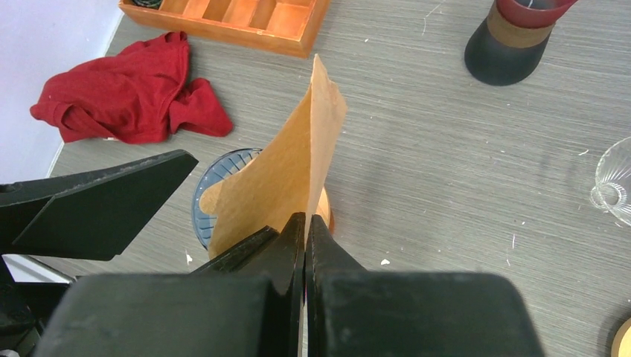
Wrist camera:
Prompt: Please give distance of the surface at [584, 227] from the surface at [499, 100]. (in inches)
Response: 7.1 in.

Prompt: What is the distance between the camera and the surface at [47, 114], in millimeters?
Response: 493 mm.

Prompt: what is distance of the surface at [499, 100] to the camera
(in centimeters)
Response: 41.9 cm.

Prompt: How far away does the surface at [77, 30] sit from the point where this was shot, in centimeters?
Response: 59.5 cm.

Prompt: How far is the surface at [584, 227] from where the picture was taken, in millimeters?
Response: 368 mm.

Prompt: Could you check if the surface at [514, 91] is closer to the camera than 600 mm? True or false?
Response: True.

